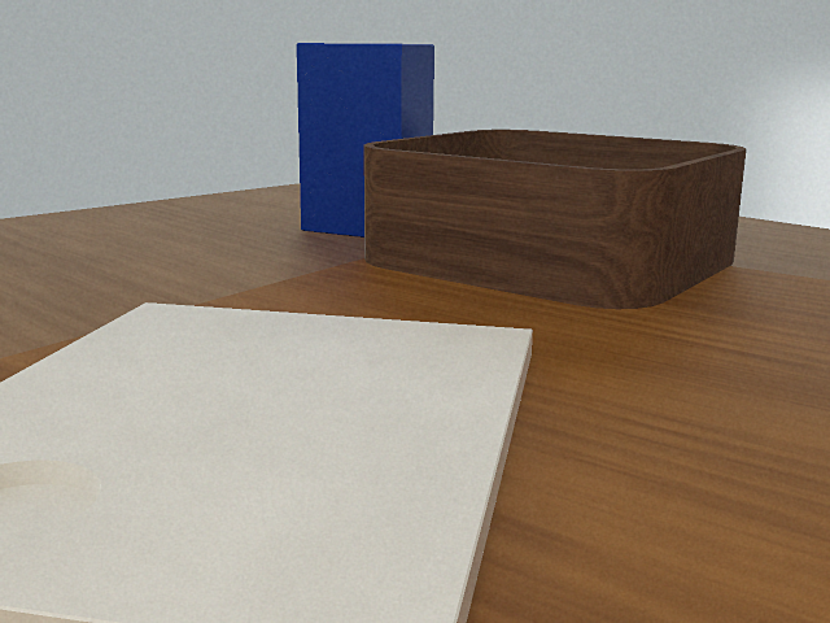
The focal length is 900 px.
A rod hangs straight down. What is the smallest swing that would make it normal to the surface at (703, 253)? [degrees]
90
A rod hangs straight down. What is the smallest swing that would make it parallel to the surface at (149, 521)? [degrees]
90
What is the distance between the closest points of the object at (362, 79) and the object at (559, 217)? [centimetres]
1.1
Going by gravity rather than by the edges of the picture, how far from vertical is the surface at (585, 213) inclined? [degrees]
0
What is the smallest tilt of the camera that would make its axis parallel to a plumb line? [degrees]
74
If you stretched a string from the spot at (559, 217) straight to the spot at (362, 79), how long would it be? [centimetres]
18.4
